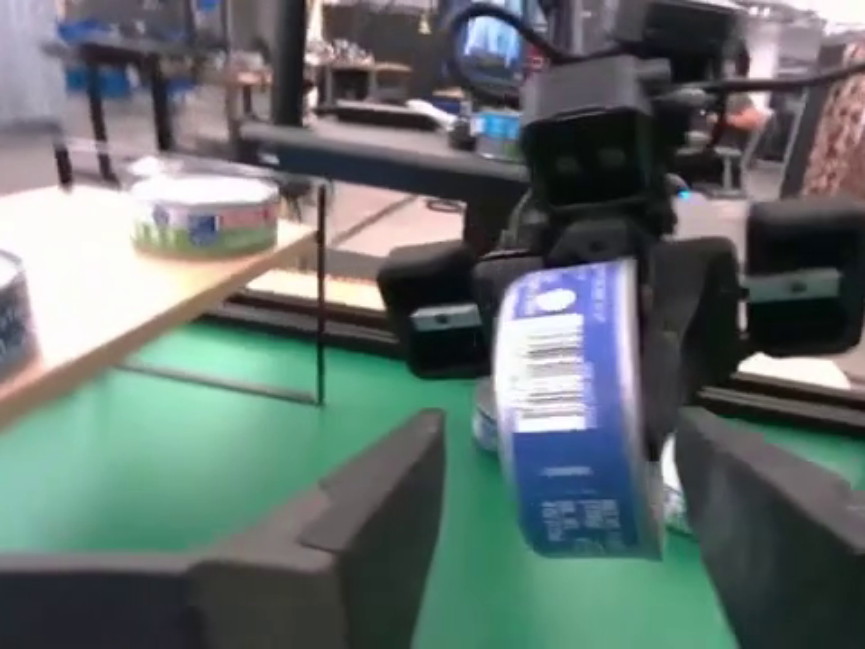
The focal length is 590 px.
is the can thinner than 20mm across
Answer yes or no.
no

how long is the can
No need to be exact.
73mm.

